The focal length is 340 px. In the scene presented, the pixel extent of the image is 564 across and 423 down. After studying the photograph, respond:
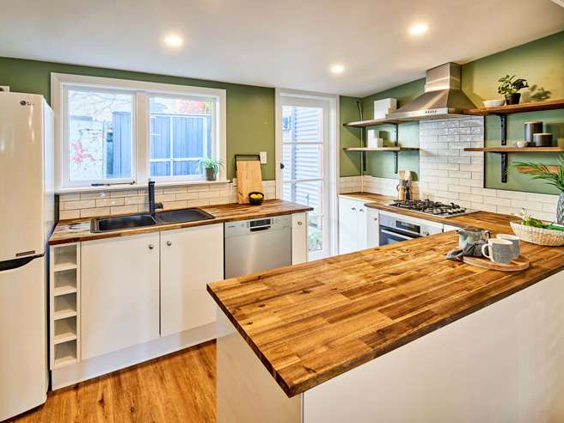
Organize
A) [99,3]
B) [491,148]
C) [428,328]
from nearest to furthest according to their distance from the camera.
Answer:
[428,328] → [99,3] → [491,148]

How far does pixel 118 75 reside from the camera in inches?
114

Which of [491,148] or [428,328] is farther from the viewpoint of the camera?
[491,148]

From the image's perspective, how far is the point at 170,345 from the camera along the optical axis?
2.63m

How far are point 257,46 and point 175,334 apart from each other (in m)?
2.25

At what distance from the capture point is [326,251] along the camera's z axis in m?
4.45

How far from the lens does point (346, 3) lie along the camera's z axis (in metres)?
1.92

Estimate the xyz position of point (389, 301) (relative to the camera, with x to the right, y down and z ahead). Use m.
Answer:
(0.39, 0.32, 1.23)

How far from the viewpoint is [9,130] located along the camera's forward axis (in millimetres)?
1835

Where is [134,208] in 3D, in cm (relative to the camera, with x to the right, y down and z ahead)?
(-132, -3, 306)

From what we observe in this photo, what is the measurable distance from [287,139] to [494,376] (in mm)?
3183

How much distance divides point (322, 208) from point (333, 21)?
2.54m

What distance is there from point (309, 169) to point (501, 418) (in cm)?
323

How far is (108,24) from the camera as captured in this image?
2057mm

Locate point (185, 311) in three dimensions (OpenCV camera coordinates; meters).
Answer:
(-0.75, 0.77, 2.64)

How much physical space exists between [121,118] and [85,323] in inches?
68.3

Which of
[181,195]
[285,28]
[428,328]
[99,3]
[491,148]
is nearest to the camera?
[428,328]

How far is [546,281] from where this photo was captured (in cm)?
155

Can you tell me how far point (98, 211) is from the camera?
2902 millimetres

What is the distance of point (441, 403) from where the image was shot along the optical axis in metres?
1.15

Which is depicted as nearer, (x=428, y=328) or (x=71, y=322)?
(x=428, y=328)

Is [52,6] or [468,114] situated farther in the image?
[468,114]

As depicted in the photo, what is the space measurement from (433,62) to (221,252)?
2495 millimetres
